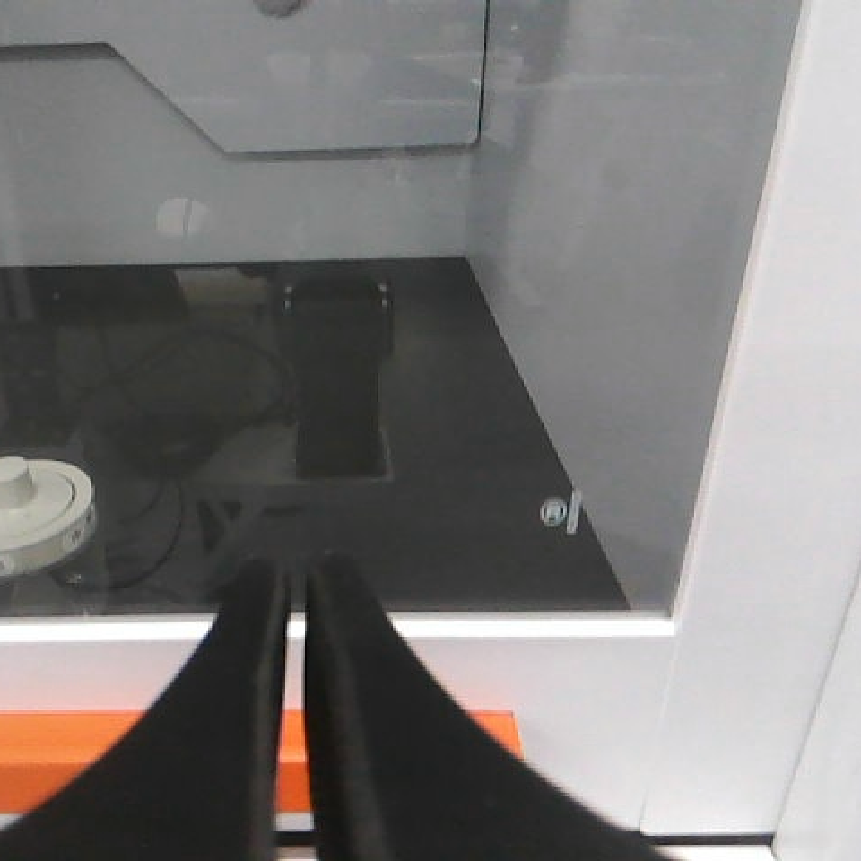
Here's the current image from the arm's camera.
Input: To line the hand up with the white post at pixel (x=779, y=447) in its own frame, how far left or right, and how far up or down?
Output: Right by 14.1 centimetres, down by 3.4 centimetres
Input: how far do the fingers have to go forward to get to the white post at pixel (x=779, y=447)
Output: 13.7 centimetres
